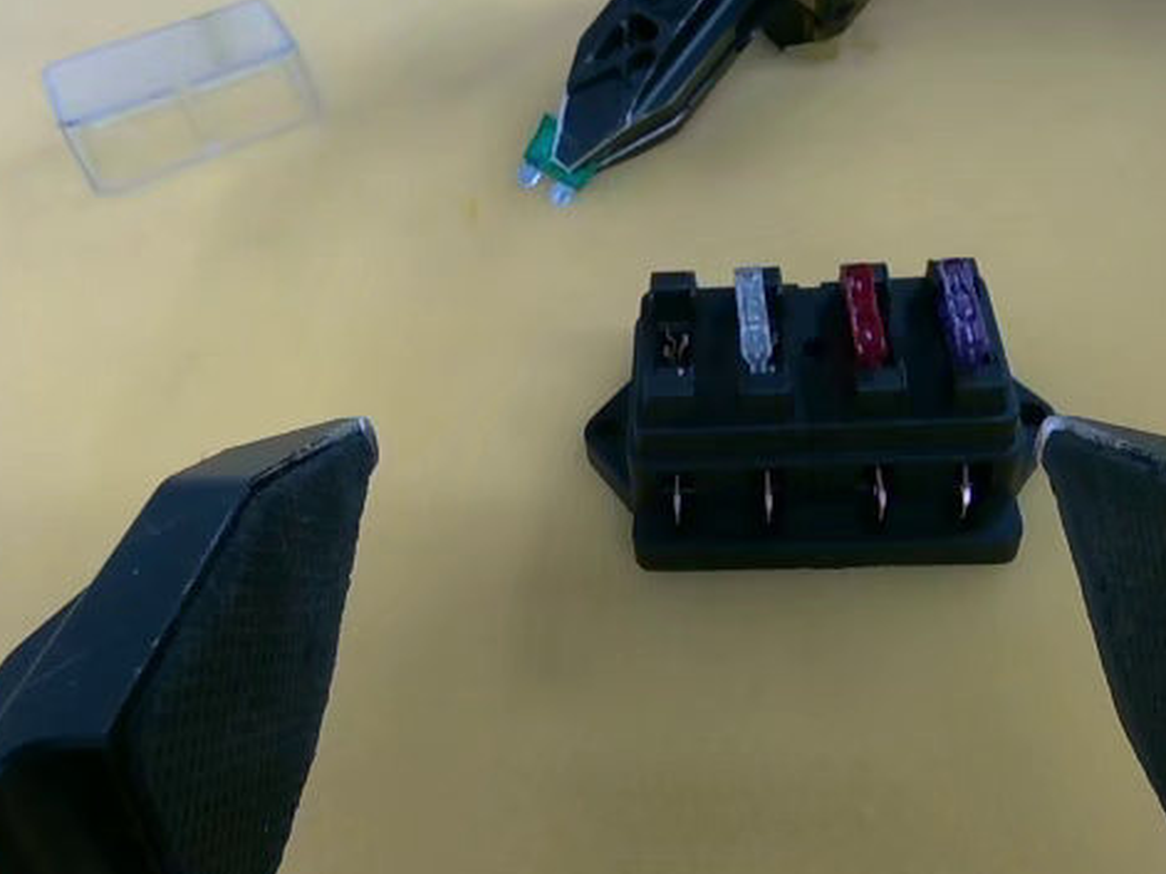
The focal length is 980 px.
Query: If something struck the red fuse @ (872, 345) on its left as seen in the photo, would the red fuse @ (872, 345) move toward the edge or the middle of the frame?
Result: the edge
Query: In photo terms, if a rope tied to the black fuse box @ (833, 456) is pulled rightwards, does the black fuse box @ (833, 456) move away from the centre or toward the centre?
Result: away from the centre
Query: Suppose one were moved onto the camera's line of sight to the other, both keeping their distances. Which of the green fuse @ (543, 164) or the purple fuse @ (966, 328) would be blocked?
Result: the green fuse
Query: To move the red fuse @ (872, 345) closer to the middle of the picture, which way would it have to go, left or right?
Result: left
